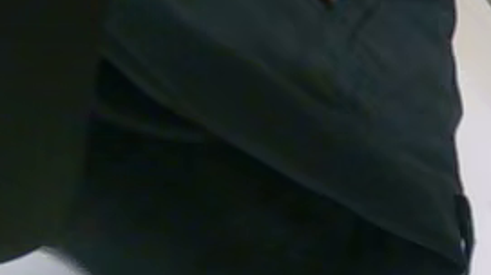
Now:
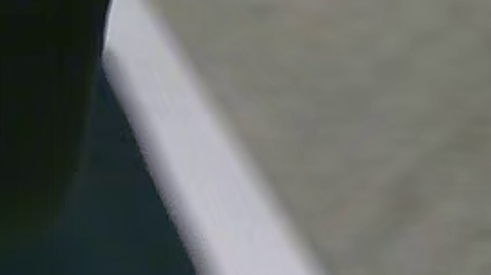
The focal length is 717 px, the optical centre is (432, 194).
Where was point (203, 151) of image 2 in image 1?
[489, 36]
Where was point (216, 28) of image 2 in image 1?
out of view
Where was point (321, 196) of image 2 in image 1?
out of view
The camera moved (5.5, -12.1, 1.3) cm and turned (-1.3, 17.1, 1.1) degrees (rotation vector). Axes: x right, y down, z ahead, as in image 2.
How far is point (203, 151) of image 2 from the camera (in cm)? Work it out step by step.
Match in image 1: (489, 36)
Lens distortion: small
With the camera's turn undone = (489, 36) rotated by (1.3, -17.1, -1.1) degrees = (269, 16)
Disparity in y = 16 - 151 = -135 px
Pixels from centre = 16 - 194 = -178 px
Depth = (focal length × move down - pixels from centre × move ahead) / disparity = (717 × (-12.1) - (-178) × 1.3) / (-135) = (-8675.7 - (-231.4)) / (-135) = -8444.3 / (-135) = 62.6 cm
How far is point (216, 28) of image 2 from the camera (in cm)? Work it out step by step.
Match in image 1: out of view, so can't triangulate
Depth ≈ 71.1 cm
